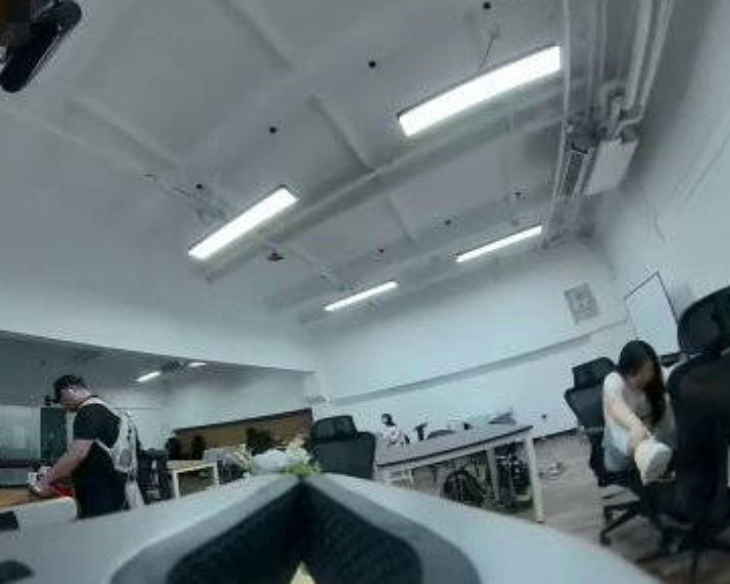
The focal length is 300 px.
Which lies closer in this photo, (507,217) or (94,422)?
(94,422)

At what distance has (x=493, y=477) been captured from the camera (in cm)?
251.1

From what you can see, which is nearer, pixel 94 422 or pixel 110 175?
pixel 94 422

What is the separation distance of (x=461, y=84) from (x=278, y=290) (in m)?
4.209

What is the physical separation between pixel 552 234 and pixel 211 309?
5.462 meters

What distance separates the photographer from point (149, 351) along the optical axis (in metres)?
2.912

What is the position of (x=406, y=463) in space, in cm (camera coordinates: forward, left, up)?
(193.1, -32.0, -116.2)

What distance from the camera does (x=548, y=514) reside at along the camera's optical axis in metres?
1.879

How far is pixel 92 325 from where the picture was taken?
2.387 meters

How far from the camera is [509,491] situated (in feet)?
7.320

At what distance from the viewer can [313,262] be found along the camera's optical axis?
4.313m

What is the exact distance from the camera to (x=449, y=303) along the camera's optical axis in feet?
17.659

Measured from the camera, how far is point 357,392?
18.243ft

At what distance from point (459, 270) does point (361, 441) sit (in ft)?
13.168

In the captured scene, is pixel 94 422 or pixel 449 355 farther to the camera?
pixel 449 355

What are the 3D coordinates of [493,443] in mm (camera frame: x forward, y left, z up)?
(1992, -944, -1036)

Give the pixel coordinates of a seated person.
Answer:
(647,408)

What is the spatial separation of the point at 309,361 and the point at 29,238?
4.802 meters
